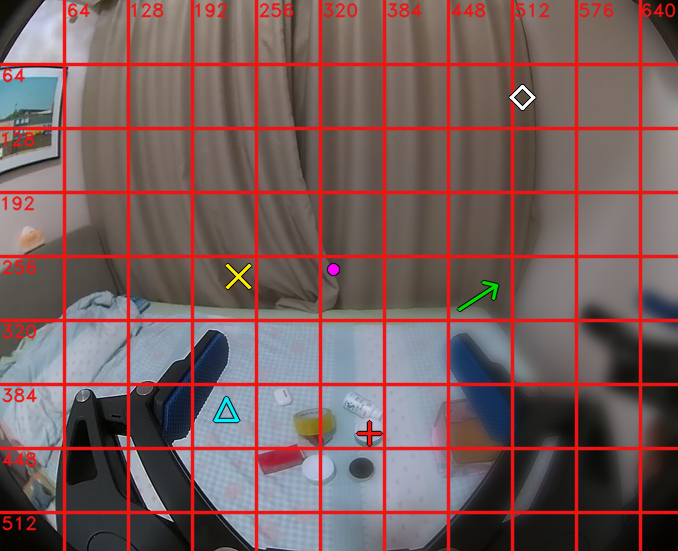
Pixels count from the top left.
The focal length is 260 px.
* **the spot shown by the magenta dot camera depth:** 1.00 m
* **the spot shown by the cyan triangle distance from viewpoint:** 0.59 m
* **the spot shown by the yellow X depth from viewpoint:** 1.03 m
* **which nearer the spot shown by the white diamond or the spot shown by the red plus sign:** The spot shown by the red plus sign
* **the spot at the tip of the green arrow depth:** 0.98 m
